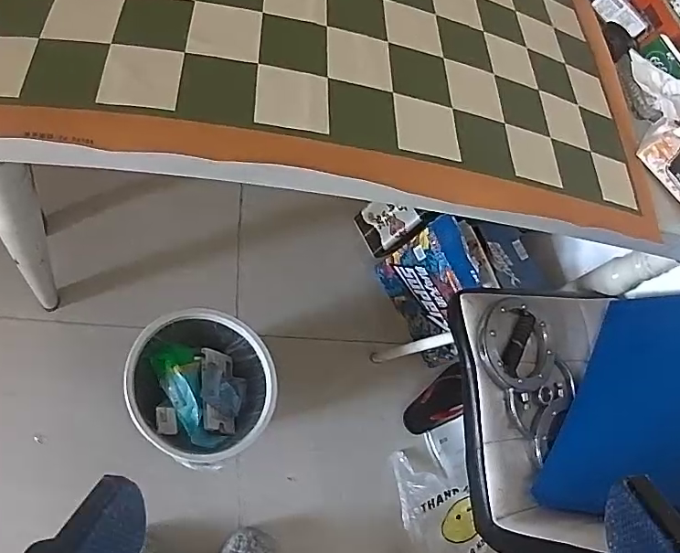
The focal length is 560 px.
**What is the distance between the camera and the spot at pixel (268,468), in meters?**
1.130 meters

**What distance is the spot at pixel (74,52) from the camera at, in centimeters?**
46.2 centimeters

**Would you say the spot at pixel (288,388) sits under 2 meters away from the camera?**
yes

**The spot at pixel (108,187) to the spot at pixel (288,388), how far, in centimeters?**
61.7 centimeters

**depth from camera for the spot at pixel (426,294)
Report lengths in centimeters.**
123.8 centimeters

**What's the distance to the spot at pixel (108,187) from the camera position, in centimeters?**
118.9 centimeters

